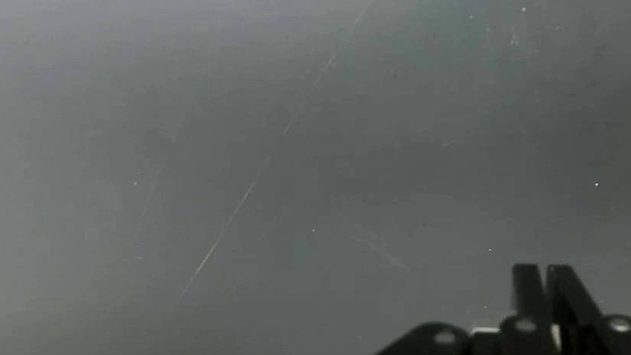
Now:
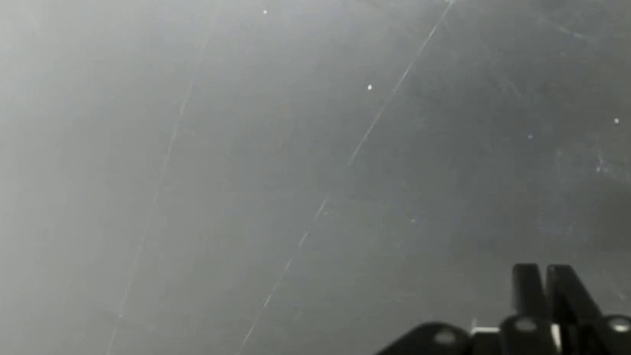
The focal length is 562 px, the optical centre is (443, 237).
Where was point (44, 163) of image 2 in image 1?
[127, 19]
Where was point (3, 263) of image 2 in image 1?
[82, 98]
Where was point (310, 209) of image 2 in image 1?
[322, 63]
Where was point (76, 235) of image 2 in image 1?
[144, 76]
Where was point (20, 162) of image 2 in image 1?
[108, 18]
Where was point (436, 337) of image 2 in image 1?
on the gripper
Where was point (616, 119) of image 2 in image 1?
[524, 9]
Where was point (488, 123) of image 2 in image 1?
[445, 6]
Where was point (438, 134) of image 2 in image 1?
[412, 12]
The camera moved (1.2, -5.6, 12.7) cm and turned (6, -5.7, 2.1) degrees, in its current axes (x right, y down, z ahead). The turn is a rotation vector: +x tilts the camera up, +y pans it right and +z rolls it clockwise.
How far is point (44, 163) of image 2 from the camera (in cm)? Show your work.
In image 1: (127, 19)
Lens distortion: small
With the camera's turn undone = (127, 19) rotated by (-6, 5.7, -2.1) degrees = (200, 103)
Parallax in x = 200 − 44 = 156 px
Pixels from centre = 200 − 443 = -243 px
Depth = (focal length × move right − pixels from centre × move ahead) / parallax = (562 × 1.2 − (-243) × 12.7) / 156 = (674.4 − (-3086.1)) / 156 = 3760.5 / 156 = 24.1 cm
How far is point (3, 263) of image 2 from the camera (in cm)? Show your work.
In image 1: (82, 98)
Lens distortion: small
With the camera's turn undone = (82, 98) rotated by (-6, 5.7, -2.1) degrees = (159, 176)
Parallax in x = 159 − 3 = 156 px
Pixels from centre = 159 − 443 = -284 px
Depth = (focal length × move right − pixels from centre × move ahead) / parallax = (562 × 1.2 − (-284) × 12.7) / 156 = (674.4 − (-3606.8)) / 156 = 4281.2 / 156 = 27.4 cm
